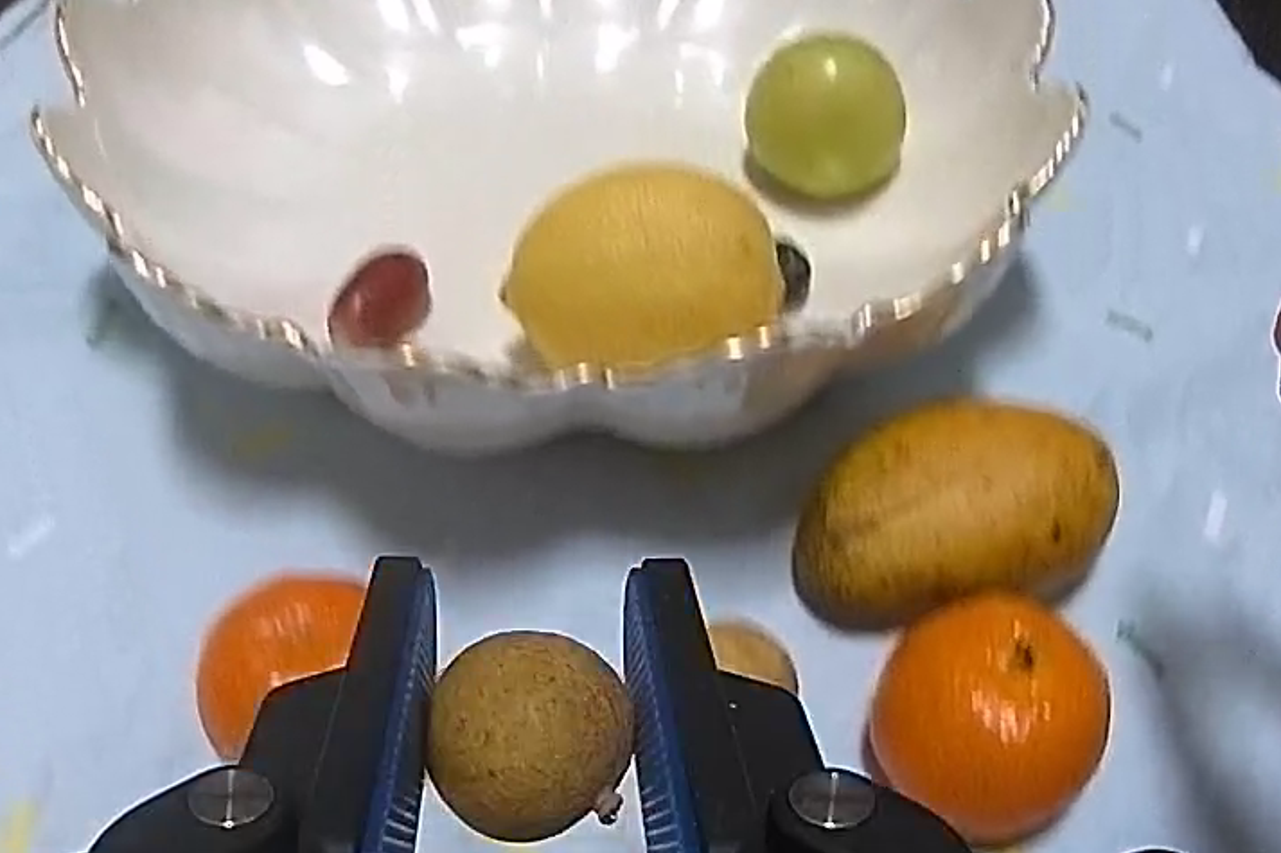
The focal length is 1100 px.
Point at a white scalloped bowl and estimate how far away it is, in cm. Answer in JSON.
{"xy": [326, 76], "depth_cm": 36.4}
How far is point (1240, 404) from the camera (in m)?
0.26
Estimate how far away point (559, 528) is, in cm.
24.5
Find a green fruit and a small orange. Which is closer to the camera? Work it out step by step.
Green fruit: at (825, 117), depth ≈ 29.9 cm
Small orange: at (994, 701), depth ≈ 17.5 cm
Comparison: 17.5 < 29.9
Closer to the camera: small orange
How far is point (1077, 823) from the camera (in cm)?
18.5
